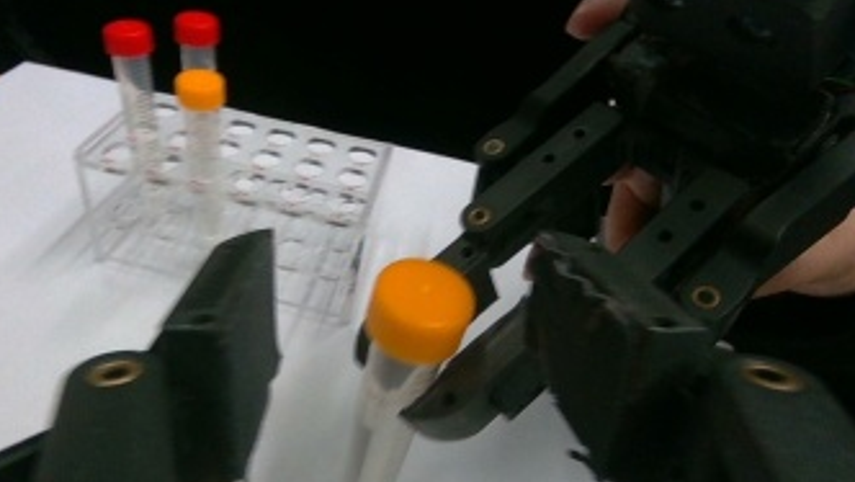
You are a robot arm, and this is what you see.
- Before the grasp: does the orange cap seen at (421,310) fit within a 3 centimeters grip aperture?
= yes
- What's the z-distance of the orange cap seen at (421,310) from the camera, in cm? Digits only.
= 11.2
